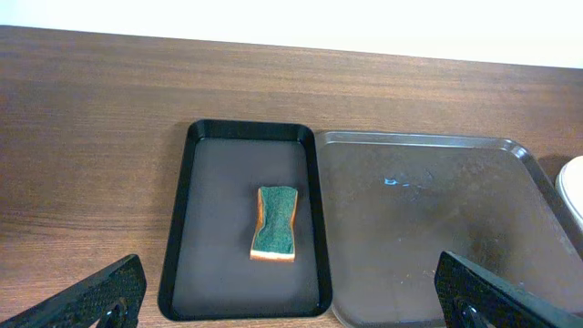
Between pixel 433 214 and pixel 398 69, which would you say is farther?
pixel 398 69

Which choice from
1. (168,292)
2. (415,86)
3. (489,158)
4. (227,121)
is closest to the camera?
(168,292)

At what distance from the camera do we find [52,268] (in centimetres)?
33.5

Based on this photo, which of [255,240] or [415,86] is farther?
[415,86]

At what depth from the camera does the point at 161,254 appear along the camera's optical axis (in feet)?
1.187

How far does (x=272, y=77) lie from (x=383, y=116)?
0.226 metres

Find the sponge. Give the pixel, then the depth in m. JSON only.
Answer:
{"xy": [275, 223], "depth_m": 0.376}

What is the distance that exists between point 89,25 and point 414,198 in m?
0.678

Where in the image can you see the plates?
[574,186]

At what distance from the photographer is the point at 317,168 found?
1.385 feet

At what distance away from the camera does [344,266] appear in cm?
38.8

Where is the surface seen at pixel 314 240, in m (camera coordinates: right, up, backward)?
(0.028, -0.102, -0.396)

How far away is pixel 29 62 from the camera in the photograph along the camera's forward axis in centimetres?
50.5

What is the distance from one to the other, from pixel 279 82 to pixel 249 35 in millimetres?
136

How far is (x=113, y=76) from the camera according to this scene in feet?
1.694

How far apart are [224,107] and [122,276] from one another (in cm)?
45.6

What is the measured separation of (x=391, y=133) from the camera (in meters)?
0.517

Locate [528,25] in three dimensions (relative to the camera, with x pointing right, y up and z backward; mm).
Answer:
(520, 306, -647)

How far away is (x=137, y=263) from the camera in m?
0.093
